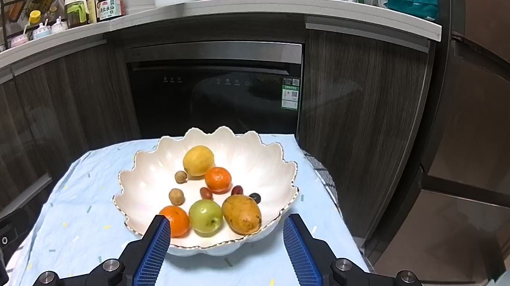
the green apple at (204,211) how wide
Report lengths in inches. Approx. 1.8 in
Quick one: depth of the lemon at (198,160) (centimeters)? Approx. 41.0 cm
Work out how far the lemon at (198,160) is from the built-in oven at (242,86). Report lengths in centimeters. Approx. 29.0 cm
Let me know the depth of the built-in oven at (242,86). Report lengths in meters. Approx. 0.604 m
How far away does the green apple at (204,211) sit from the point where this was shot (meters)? Approx. 0.310 m
